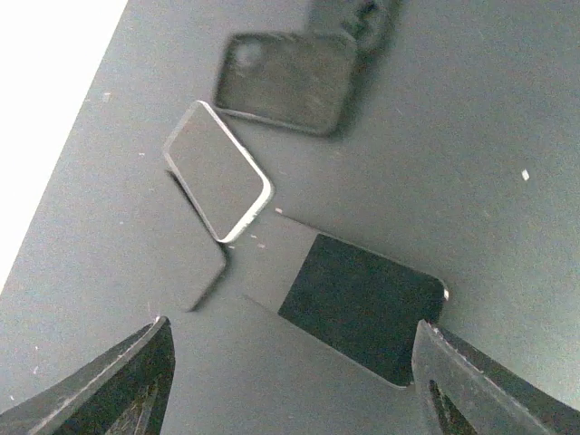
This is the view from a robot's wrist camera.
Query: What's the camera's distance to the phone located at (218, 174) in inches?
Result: 12.9
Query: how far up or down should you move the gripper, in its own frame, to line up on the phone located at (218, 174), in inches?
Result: 1.3 down
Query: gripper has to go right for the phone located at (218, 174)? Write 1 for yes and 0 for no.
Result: 0
